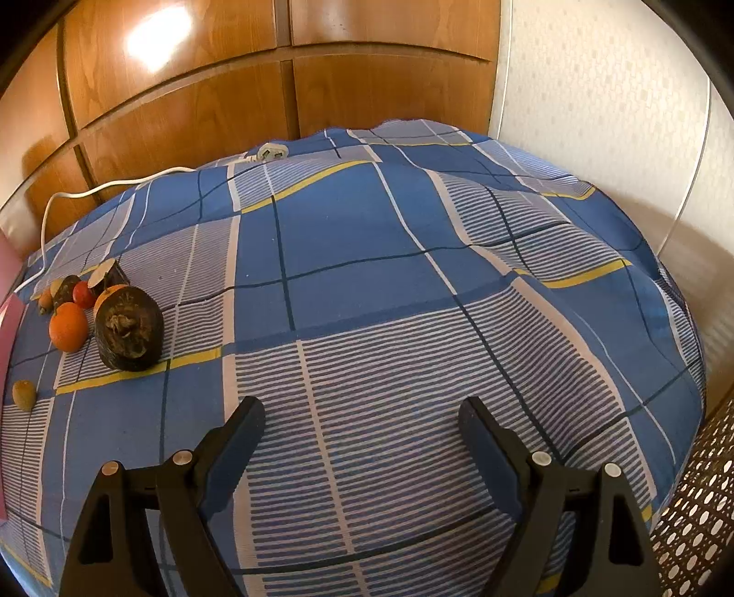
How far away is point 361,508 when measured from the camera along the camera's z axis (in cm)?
8.6

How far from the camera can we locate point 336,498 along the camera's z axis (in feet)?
0.29

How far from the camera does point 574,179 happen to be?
28.0 cm

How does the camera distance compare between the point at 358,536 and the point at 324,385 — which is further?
the point at 324,385

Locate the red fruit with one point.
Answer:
(84, 294)

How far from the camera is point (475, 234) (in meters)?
0.20

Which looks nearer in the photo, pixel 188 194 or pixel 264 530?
pixel 264 530

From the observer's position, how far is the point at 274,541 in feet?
0.25

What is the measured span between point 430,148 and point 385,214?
0.20 meters

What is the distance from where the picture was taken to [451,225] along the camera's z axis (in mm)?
199

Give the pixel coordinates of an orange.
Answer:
(68, 327)

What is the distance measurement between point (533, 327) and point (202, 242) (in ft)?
0.80

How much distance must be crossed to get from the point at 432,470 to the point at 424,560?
0.121 ft

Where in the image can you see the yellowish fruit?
[24,394]

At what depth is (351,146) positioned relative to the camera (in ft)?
1.05

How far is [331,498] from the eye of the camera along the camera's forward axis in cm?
8.9

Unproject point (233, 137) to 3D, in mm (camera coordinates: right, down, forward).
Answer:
(-198, -285, 337)

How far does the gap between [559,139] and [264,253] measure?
0.47 meters

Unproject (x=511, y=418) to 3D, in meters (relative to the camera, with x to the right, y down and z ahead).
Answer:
(0.067, 0.043, 0.108)

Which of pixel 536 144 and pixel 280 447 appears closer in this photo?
pixel 280 447
